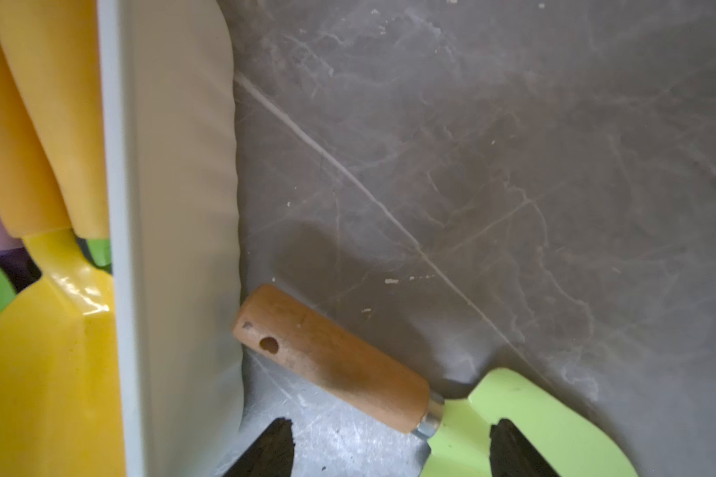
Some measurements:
If a banner gradually covered the image from the bottom up, which of the yellow shovel located at <44, 442> or the wooden handle located at <278, 327> would be hidden first?
a: the yellow shovel
b: the wooden handle
a
Seen from behind a backlit sign showing this photo, does the yellow shovel located at <44, 442> appear to the left or right of the wooden handle located at <278, 327>?
a: left
b: right
b
In the picture, if the wooden handle located at <278, 327> slid a little to the left, would the sideways gap between the wooden handle located at <278, 327> and the yellow shovel located at <44, 442> widen?
a: no
b: yes
a
